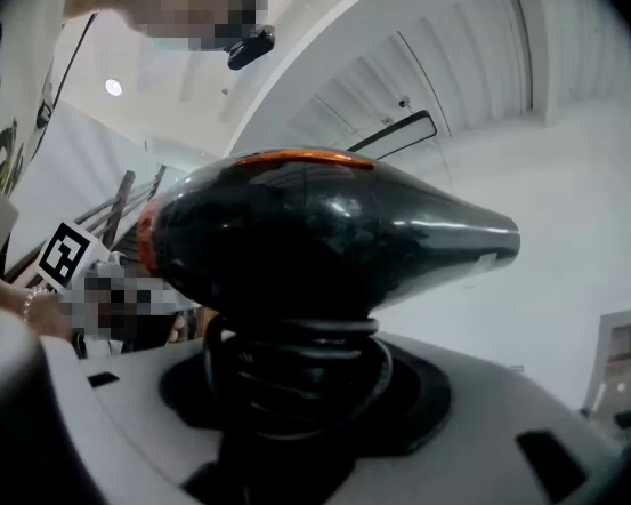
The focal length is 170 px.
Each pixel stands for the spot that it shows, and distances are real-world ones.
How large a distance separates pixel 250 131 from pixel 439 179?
59.35 inches

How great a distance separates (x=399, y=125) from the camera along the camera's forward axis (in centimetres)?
82.2

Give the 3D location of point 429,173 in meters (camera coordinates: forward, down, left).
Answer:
(1.215, -0.663, -0.963)

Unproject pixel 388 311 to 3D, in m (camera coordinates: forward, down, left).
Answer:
(1.327, 0.489, -0.602)

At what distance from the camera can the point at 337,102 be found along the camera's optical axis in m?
0.982

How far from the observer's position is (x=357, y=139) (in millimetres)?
1297

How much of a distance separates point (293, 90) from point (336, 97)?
36.7 cm

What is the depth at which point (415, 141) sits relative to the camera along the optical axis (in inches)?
34.94

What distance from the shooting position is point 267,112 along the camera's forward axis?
89.3cm

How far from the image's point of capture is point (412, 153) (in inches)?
52.89

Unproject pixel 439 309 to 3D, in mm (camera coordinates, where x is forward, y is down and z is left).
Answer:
(1037, 405, -877)

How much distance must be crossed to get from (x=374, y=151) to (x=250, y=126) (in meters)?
0.884

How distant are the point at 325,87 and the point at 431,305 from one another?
1.684m

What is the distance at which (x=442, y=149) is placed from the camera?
3.725 feet

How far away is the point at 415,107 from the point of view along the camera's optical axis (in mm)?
920

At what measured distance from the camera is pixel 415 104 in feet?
2.935
